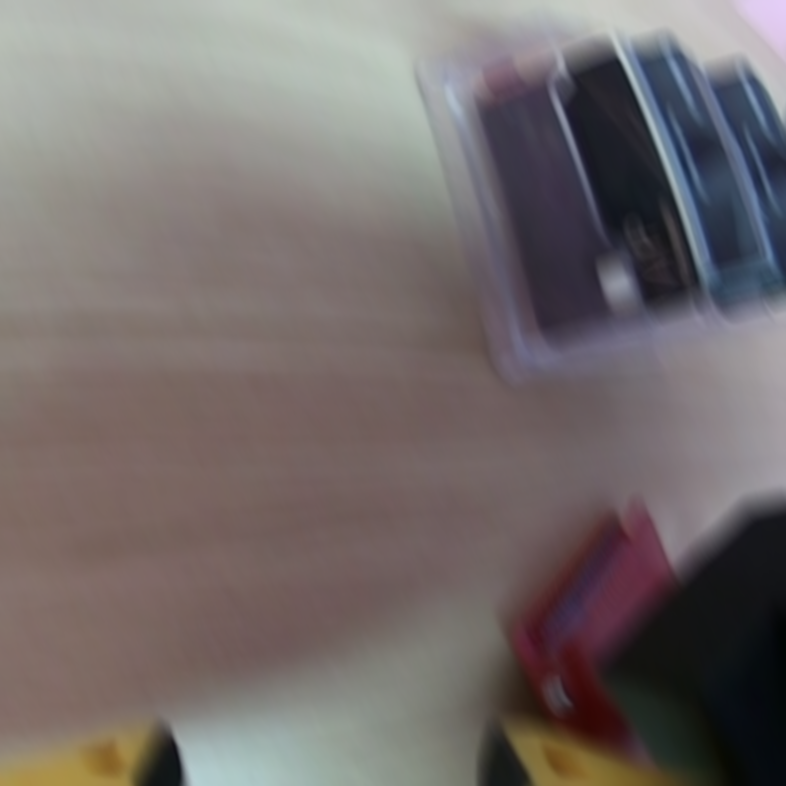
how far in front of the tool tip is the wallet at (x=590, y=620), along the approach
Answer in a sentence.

Only counting the approach direction, the wallet at (x=590, y=620) is forward of the fingertip plane by 0.067 m.

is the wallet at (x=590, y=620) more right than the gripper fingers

yes

